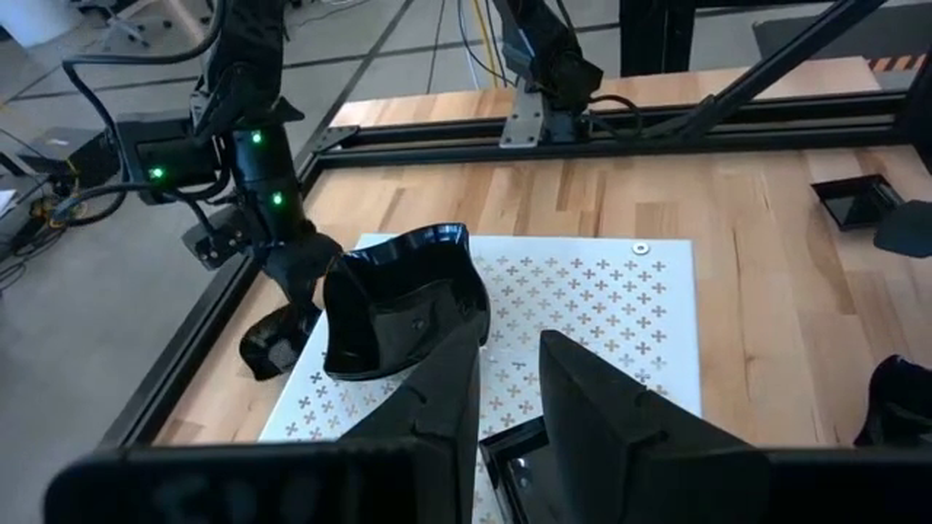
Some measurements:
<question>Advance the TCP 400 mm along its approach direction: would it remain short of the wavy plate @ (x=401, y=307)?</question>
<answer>No</answer>
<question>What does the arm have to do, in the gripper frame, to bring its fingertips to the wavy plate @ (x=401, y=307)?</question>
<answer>54 mm left, 69 mm down, 171 mm forward</answer>
